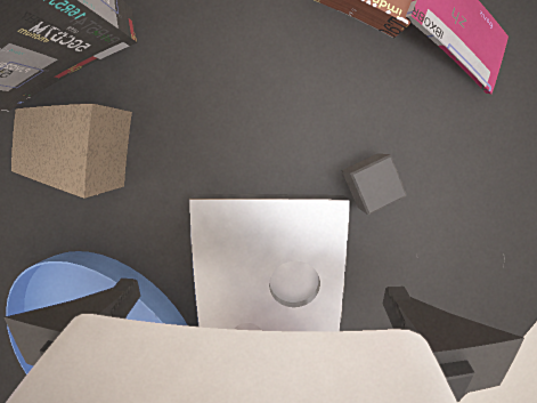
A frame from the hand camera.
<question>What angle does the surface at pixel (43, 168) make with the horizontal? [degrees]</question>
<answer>24°</answer>
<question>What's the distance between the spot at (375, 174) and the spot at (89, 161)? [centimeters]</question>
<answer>13.1 centimeters</answer>
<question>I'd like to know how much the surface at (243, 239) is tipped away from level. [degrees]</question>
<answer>0°</answer>
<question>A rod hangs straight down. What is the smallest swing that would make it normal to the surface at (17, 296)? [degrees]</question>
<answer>87°</answer>
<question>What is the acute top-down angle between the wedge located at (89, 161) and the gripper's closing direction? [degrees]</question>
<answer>8°</answer>
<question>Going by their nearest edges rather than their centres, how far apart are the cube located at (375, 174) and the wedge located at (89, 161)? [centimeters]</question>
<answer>11.7 centimeters</answer>
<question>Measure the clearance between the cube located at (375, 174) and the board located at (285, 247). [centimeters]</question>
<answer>0.4 centimeters</answer>
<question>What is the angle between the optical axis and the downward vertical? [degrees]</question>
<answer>9°</answer>
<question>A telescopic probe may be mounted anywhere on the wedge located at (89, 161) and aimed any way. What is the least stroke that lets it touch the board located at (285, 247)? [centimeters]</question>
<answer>4.3 centimeters</answer>
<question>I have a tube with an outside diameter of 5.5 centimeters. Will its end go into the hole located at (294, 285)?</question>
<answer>no</answer>
